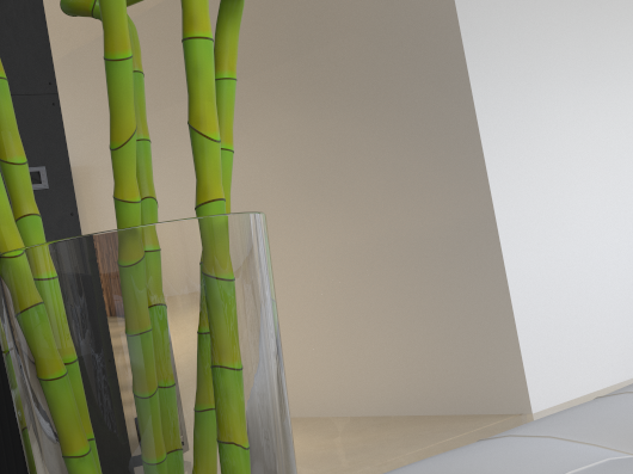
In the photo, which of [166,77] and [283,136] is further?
[166,77]

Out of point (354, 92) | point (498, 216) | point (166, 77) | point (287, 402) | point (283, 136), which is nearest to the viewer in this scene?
point (287, 402)

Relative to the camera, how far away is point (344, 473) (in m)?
4.66

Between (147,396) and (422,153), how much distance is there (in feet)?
17.0

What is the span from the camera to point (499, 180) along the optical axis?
5540 millimetres

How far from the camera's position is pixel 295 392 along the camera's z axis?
6.69 m

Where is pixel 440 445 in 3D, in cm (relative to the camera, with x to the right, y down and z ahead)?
(56, 96, 496)

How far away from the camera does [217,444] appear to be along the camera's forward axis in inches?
26.1

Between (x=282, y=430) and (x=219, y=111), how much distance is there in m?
0.25

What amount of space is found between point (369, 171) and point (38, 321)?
5.42m

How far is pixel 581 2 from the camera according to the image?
6318 mm

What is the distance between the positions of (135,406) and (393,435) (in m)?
4.92

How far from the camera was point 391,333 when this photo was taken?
606cm

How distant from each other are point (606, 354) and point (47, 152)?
372 cm

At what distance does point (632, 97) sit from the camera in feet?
21.5

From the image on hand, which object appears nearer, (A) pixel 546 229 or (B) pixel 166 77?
(A) pixel 546 229

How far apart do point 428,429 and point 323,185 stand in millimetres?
1625

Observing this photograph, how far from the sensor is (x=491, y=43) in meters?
5.67

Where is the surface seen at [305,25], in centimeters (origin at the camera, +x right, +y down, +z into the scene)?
(-7, -125, 629)

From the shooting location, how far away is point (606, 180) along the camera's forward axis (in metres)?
6.22

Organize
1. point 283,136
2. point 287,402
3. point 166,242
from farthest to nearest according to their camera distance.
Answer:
1. point 283,136
2. point 287,402
3. point 166,242

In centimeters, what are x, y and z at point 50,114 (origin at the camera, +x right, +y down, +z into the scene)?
(-84, -39, 330)

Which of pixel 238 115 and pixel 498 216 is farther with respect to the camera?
pixel 238 115
